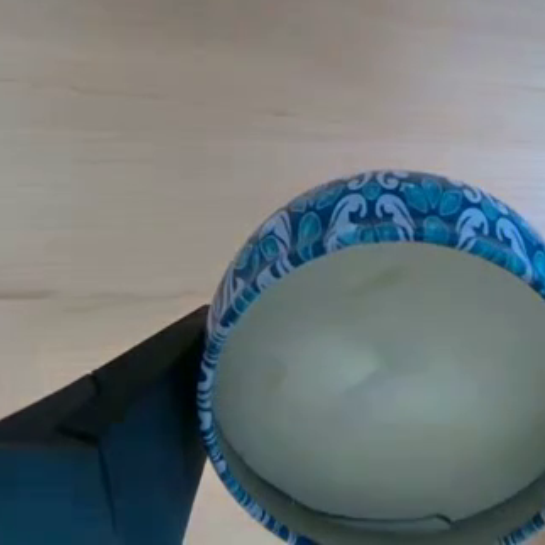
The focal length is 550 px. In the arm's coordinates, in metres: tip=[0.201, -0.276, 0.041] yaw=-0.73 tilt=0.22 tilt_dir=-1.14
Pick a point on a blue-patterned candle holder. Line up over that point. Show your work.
Blue-patterned candle holder: at (396, 361)
Where the gripper would land: (392, 332)
Gap right in the picture ≈ -0.007 m
Gap up in the picture ≈ 0.012 m (measured in the arm's xy plane; from this camera angle, the point appears below the landing spot)
Picture right, in the arm's axes = (cos(yaw), sin(yaw)) = (cos(-0.73), sin(-0.73)) = (0.745, -0.667)
Picture up, in the arm's axes = (-sin(yaw), cos(yaw)) = (0.667, 0.745)
Move = gap right * picture right + gap up * picture up = -0.007 * (0.745, -0.667) + 0.012 * (0.667, 0.745) = (0.003, 0.014) m
Goal = tip + move = (0.201, -0.276) + (0.003, 0.014) = (0.204, -0.262) m
Distance to move = sqrt(0.003^2 + 0.014^2) = 0.014 m
Lined up to begin with (within 0.02 m)? 0.014 < 0.02, so yes
